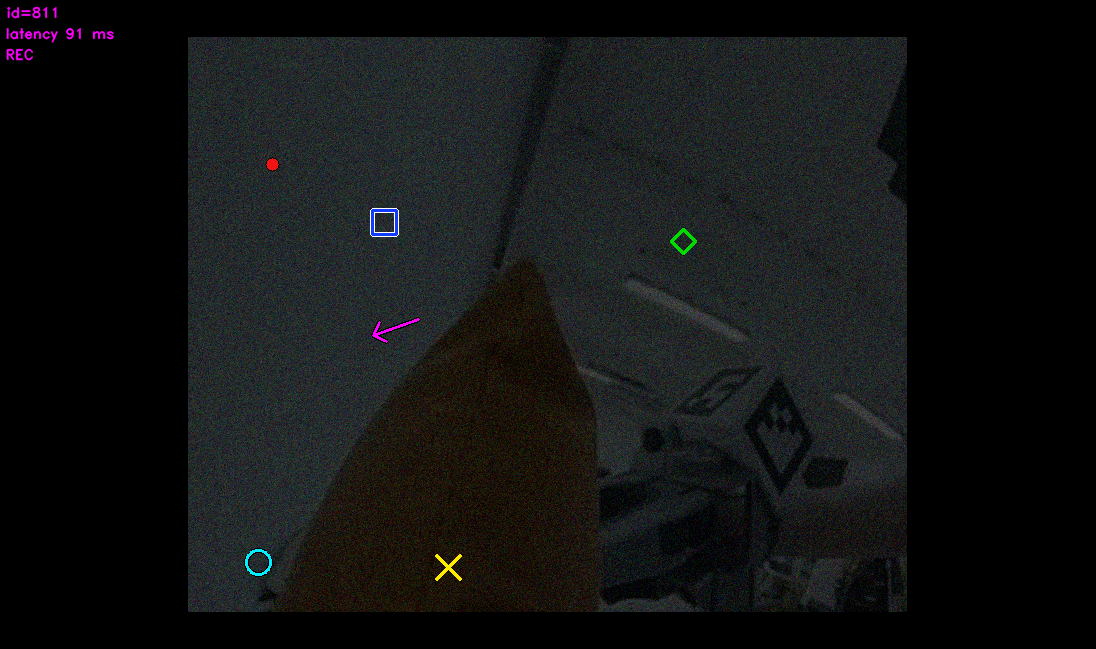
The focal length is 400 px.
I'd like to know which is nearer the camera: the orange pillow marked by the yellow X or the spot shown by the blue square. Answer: the orange pillow marked by the yellow X
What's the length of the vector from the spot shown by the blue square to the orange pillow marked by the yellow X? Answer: 57.8 centimetres
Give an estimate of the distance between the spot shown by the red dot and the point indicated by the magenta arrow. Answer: 47.0 centimetres
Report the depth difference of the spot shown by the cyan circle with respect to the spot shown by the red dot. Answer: 10.1 centimetres
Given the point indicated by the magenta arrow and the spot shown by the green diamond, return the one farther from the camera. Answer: the spot shown by the green diamond
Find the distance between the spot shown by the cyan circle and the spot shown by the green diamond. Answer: 330.3 centimetres
